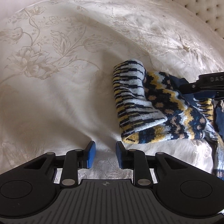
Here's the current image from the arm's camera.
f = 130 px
the cream floral bedspread at (38,86) distance from viewpoint: 142mm
the surface at (61,48) distance to camera: 179mm
distance from camera to the patterned knit sock at (150,103): 173mm
the cream floral bedspread at (38,86) ↔ the surface at (92,50) distance: 108mm
camera range to the surface at (86,83): 168mm
